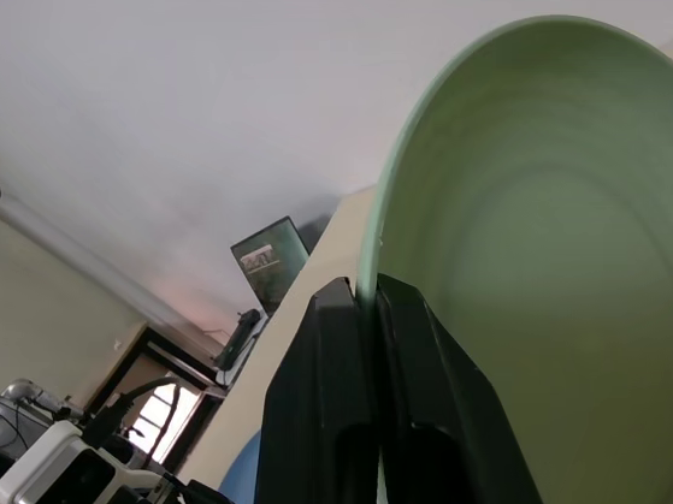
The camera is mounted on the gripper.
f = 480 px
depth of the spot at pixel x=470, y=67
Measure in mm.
119 mm.

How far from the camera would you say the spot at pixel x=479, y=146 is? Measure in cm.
13.4 cm.

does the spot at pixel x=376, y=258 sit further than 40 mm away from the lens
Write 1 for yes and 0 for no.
1

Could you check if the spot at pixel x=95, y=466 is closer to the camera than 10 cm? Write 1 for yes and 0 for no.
0

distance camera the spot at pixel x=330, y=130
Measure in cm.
79.6 cm.

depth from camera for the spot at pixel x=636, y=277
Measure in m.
0.162 m.

